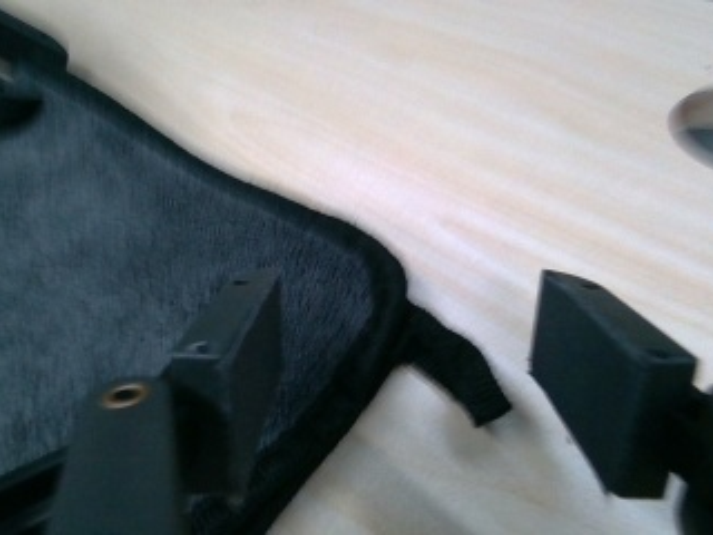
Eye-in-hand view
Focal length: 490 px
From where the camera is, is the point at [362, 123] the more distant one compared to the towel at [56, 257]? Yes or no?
yes
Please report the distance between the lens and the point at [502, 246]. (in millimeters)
143 mm
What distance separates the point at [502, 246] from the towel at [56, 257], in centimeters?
13.2 cm
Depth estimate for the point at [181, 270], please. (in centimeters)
13.5 cm
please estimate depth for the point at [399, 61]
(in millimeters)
204 mm
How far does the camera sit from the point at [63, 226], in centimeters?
15.0 cm
